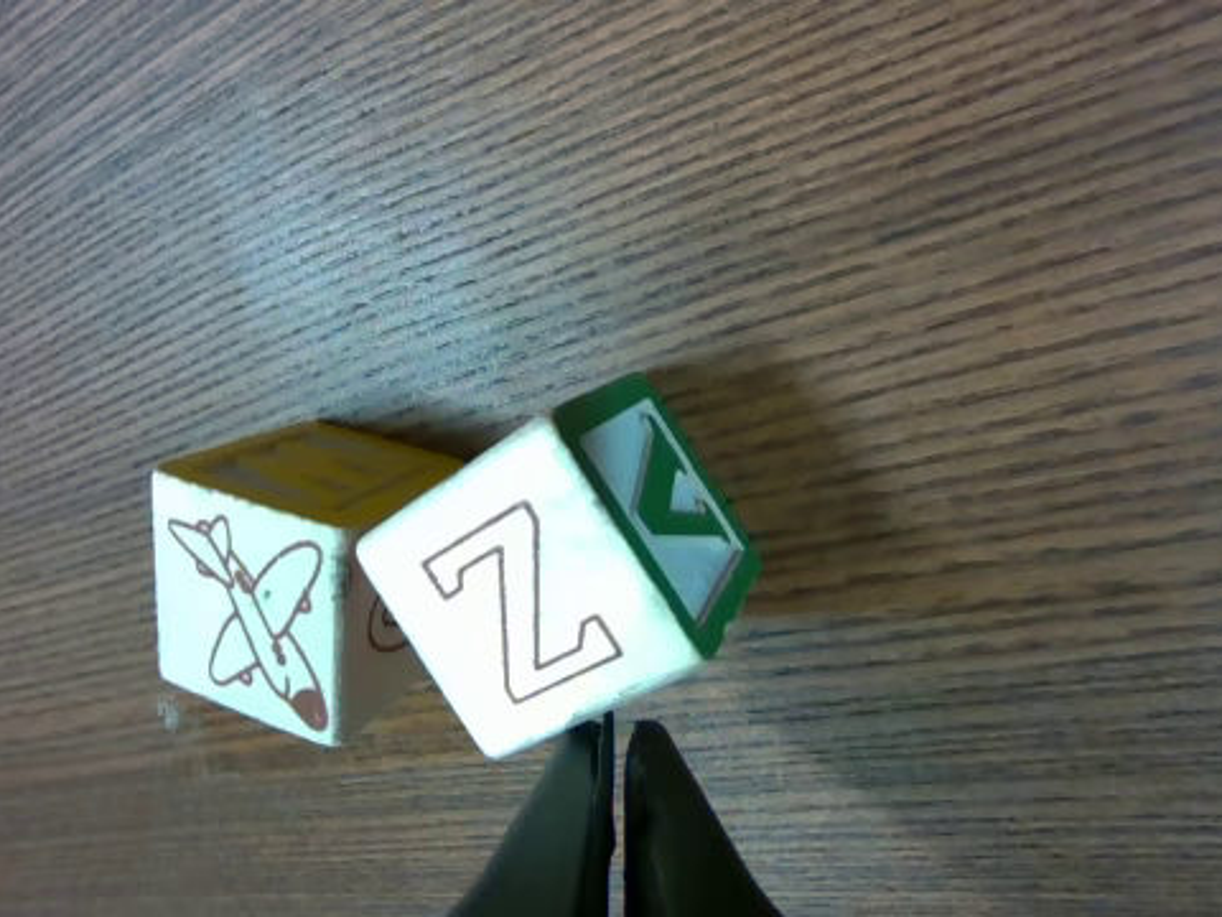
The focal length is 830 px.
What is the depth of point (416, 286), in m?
0.115
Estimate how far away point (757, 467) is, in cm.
10.5
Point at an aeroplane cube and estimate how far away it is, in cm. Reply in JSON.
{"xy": [278, 635], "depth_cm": 10.0}
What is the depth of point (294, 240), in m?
0.121
